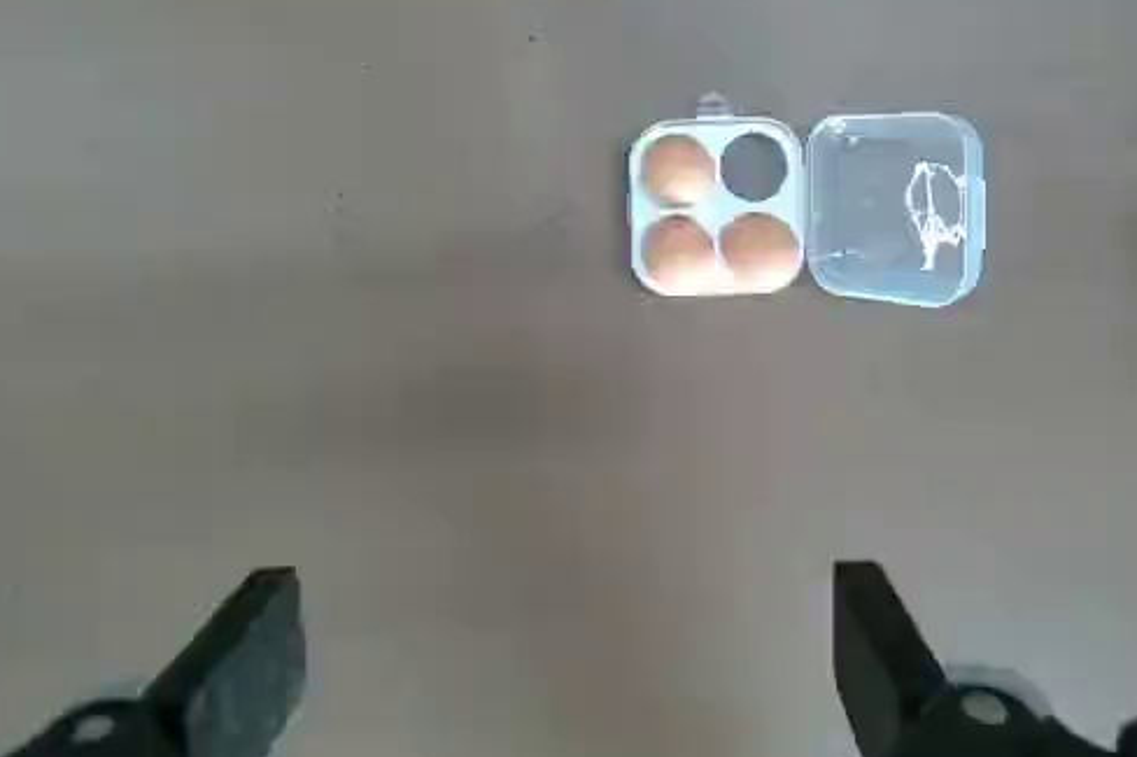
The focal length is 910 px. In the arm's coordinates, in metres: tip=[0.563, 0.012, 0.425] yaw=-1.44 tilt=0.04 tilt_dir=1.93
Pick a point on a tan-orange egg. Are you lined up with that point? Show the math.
Tan-orange egg: pixel (681, 262)
Going straight down, the gripper lands at: (635, 264)
Gap right in the image ≈ 0.027 m
Gap up in the image ≈ 0.005 m
Image right, in the arm's axes = (cos(yaw), sin(yaw)) = (cos(-1.44), sin(-1.44)) = (0.130, -0.991)
Image up, in the arm's axes = (-sin(yaw), cos(yaw)) = (0.991, 0.130)
Move = gap right · image right + gap up · image up = 0.027 · (0.130, -0.991) + 0.005 · (0.991, 0.130) = (0.008, -0.026) m
Target = tip + move = (0.563, 0.012) + (0.008, -0.026) = (0.571, -0.014) m
Length of the move = √(0.008² + (-0.026)²) = 0.027 m
Lined up (within 0.02 m)? 0.027 ≥ 0.02, so no
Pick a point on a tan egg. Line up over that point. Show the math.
Tan egg: pixel (676, 161)
Going straight down, the gripper lands at: (635, 264)
Gap right in the image ≈ 0.025 m
Gap up in the image ≈ 0.061 m
Image right, in the arm's axes = (cos(yaw), sin(yaw)) = (cos(-1.44), sin(-1.44)) = (0.130, -0.991)
Image up, in the arm's axes = (-sin(yaw), cos(yaw)) = (0.991, 0.130)
Move = gap right · image right + gap up · image up = 0.025 · (0.130, -0.991) + 0.061 · (0.991, 0.130) = (0.064, -0.017) m
Target = tip + move = (0.563, 0.012) + (0.064, -0.017) = (0.627, -0.005) m
Length of the move = √(0.064² + (-0.017)²) = 0.066 m
Lined up before the move (within 0.02 m)? 0.066 ≥ 0.02, so no
